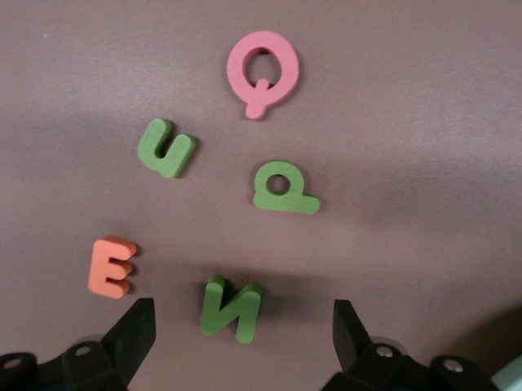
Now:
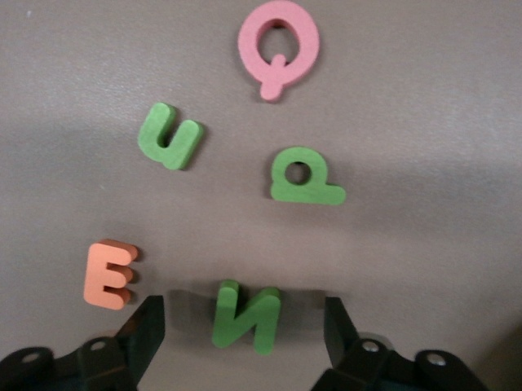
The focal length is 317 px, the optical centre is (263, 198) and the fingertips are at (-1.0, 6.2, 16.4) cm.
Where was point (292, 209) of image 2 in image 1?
[272, 216]
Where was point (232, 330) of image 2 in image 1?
[218, 320]
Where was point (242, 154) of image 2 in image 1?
[230, 165]
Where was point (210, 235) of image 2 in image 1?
[200, 236]
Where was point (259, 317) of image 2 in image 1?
[241, 310]
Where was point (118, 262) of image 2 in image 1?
[119, 257]
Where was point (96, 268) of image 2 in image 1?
[100, 262]
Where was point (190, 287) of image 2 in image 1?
[182, 280]
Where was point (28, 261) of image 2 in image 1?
[41, 253]
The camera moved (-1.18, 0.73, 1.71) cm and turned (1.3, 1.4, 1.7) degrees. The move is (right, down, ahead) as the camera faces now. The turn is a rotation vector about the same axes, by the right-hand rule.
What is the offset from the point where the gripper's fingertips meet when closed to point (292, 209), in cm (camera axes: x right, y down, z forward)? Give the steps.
Same point in image 1: (272, 216)
Lens distortion: small
With the camera's turn undone = (272, 216) rotated by (-1.3, -1.4, -1.7) degrees = (265, 223)
Disparity in x = 265 - 292 = -27 px
Pixels from centre = 265 - 263 = 2 px
Depth = (focal length · move right - pixels from centre · move ahead) / disparity = (317 · (-1.18) - 2 · 1.71) / (-27) = (-374.06 - 3.42) / (-27) = -377.48 / (-27) = 14.0 cm
Right of the camera = (x - centre x) · depth / focal length = (292 - 263) · 14.0 / 317 = 1.3 cm
Down from the camera = (y - centre y) · depth / focal length = (209 - 198) · 14.0 / 317 = 0.5 cm
Offset = (right, down, depth) - fingertips = (1.3, 0.5, 14.0) - (-1.0, 6.2, 16.4) = (2.3, -5.7, -2.4) cm
Would the fingertips close on that exact spot? no
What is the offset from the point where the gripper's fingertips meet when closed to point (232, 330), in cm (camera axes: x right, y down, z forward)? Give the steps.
Same point in image 1: (218, 320)
Lens distortion: small
With the camera's turn undone = (218, 320) rotated by (-1.3, -1.4, -1.7) degrees = (213, 330)
Disparity in x = 213 - 232 = -19 px
Pixels from centre = 213 - 263 = -50 px
Depth = (focal length · move right - pixels from centre · move ahead) / disparity = (317 · (-1.18) - (-50) · 1.71) / (-19) = (-374.06 - (-85.5)) / (-19) = -288.56 / (-19) = 15.2 cm
Right of the camera = (x - centre x) · depth / focal length = (232 - 263) · 15.2 / 317 = -1.5 cm
Down from the camera = (y - centre y) · depth / focal length = (330 - 198) · 15.2 / 317 = 6.3 cm
Offset = (right, down, depth) - fingertips = (-1.5, 6.3, 15.2) - (-1.0, 6.2, 16.4) = (-0.5, 0.1, -1.2) cm
Would the fingertips close on that exact spot? yes
